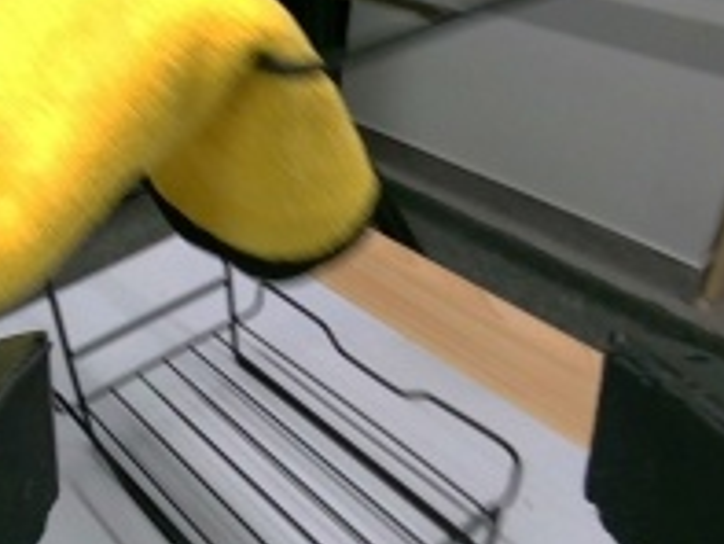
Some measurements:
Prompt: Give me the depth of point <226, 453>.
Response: That's 431 mm.

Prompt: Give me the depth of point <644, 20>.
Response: That's 1414 mm.

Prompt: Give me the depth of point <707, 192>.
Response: That's 1465 mm.

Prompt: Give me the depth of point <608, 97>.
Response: That's 1517 mm.

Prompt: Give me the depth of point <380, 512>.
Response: That's 403 mm.

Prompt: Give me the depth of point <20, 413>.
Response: That's 82 mm.

